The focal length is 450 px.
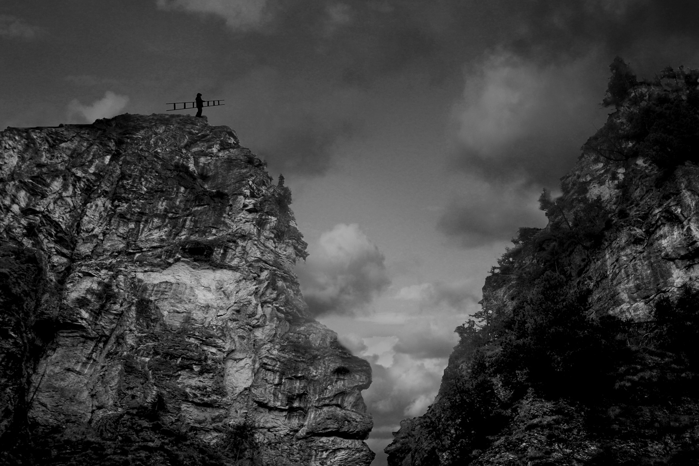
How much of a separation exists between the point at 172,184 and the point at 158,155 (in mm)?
6195

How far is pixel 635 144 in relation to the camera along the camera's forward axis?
52.7 meters

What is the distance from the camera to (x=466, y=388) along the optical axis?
41.2 metres

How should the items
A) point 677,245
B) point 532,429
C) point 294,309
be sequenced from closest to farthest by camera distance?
point 532,429 < point 677,245 < point 294,309

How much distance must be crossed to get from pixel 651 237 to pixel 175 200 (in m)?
62.3

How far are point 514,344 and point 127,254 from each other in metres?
52.2

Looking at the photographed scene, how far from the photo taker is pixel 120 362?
183ft

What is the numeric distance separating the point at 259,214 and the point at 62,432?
38.6m

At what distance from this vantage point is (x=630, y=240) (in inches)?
1741

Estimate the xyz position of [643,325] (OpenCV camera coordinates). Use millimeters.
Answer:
(25019, 7850, 38281)

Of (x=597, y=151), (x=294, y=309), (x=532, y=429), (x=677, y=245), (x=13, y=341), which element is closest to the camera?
(x=532, y=429)

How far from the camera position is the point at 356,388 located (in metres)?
65.8

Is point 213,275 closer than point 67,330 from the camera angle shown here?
No

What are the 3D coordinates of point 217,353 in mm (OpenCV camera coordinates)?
(-17852, 16274, 60844)

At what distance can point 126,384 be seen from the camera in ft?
179

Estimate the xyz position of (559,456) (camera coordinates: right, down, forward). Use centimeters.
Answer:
(1358, 1444, 2900)

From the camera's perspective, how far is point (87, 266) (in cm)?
6016

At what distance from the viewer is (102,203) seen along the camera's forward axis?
214 feet

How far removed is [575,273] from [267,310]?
41937mm

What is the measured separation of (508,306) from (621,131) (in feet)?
90.7

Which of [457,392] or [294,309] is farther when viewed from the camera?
[294,309]

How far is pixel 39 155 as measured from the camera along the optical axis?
204 feet

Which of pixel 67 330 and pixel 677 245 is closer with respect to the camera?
pixel 677 245
